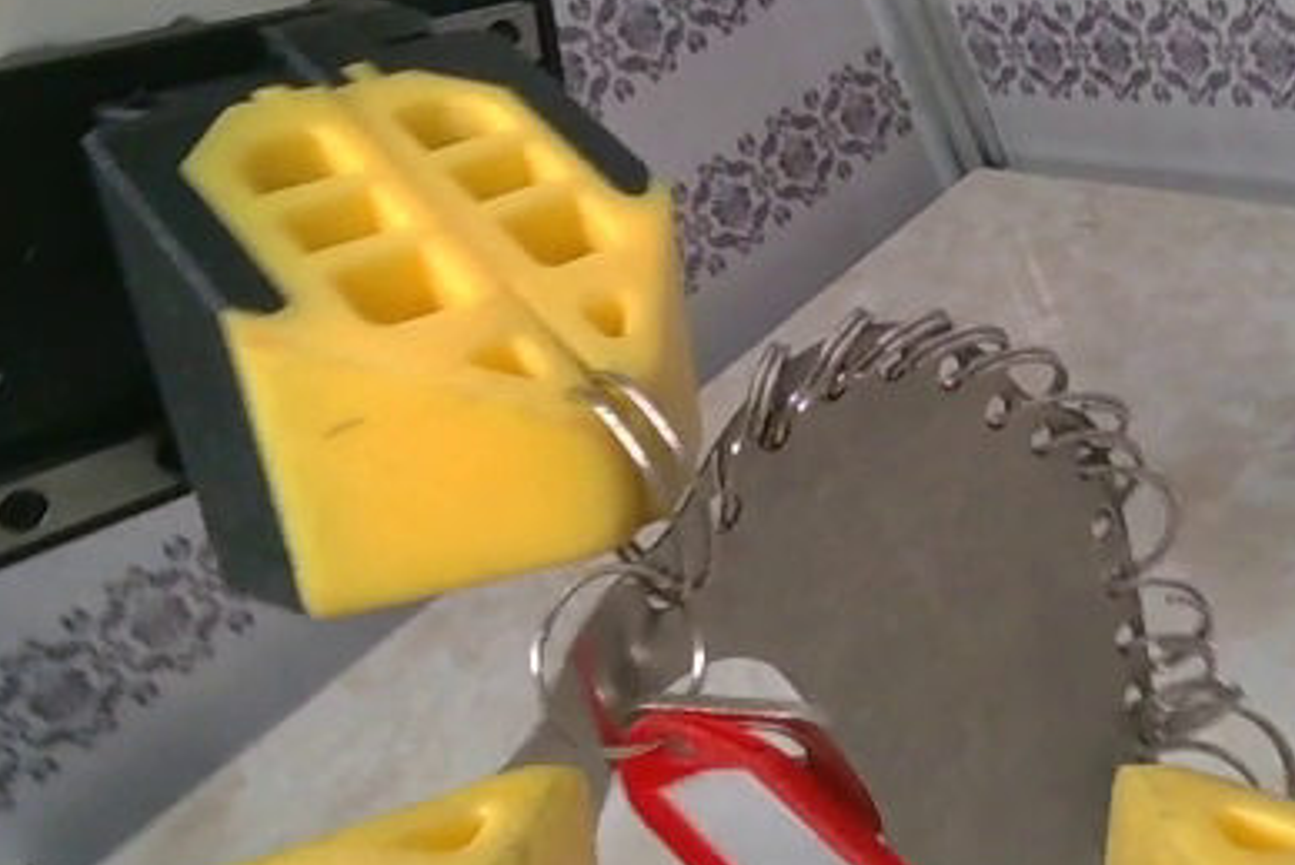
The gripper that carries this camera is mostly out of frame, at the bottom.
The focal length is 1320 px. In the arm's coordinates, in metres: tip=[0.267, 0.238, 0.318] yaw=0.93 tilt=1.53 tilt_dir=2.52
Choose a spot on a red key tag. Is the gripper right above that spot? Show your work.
Red key tag: at (752, 789)
Spot straight below the gripper: below the picture
Offset right in the picture ≈ -0.017 m
Offset up in the picture ≈ 0.022 m
Picture right, in the arm's axes = (cos(yaw), sin(yaw)) = (cos(0.93), sin(0.93)) = (0.598, 0.802)
Picture up, in the arm's axes = (-sin(yaw), cos(yaw)) = (-0.802, 0.598)
Move = offset right × picture right + offset up × picture up = -0.017 × (0.598, 0.802) + 0.022 × (-0.802, 0.598) = (-0.028, 0.000) m
Goal = tip + move = (0.267, 0.238) + (-0.028, 0.000) = (0.239, 0.238) m
Distance to move = √((-0.028)² + 0.000²) = 0.028 m
Lined up (within 0.02 m)? 0.028 ≥ 0.02, so no
